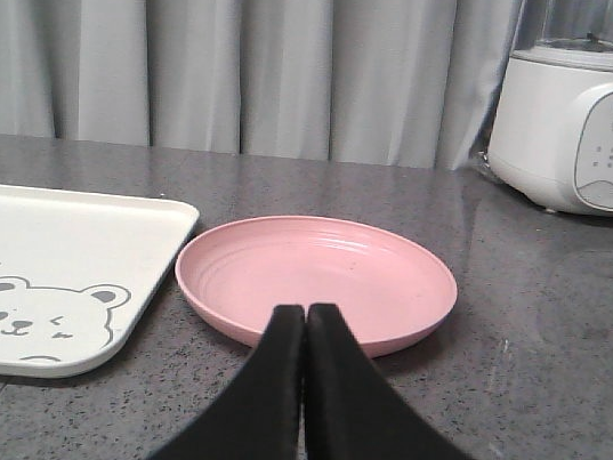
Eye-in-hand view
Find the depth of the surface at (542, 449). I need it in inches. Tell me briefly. The surface at (542, 449) appears at a camera distance of 11.7 inches.
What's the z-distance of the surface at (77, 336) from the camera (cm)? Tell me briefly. The z-distance from the camera to the surface at (77, 336) is 34.5 centimeters.
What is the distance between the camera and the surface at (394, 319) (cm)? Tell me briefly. In this image, the depth of the surface at (394, 319) is roughly 38.9 centimeters.
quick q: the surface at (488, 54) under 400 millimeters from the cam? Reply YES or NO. NO
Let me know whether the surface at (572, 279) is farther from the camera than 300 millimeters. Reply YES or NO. YES
